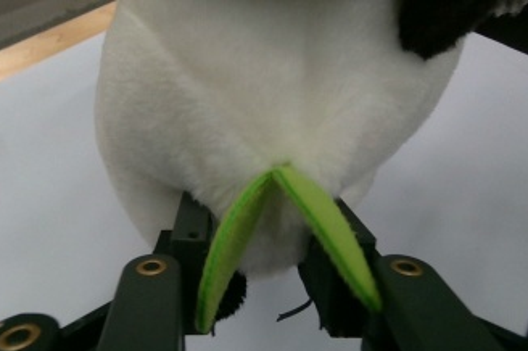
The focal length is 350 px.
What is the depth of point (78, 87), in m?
0.30
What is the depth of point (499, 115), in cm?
33.4
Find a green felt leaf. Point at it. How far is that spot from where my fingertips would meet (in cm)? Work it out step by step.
Where the fingertips would meet: pixel (256, 216), depth ≈ 11.4 cm
Green felt leaf: pixel (322, 214), depth ≈ 7.4 cm
Forward = object depth - fingertip depth = 7.4 - 11.4 = -4.0 cm
Right of the fingertips ≈ 1.1 cm
Down from the fingertips ≈ -0.3 cm
Distance = sqrt(forward^2 + right^2 + down^2) = sqrt((-4.0)^2 + 1.1^2 + (-0.3)^2) = 4.2 cm
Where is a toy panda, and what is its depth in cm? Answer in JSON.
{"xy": [251, 84], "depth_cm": 8.2}
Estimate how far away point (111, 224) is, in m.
0.23
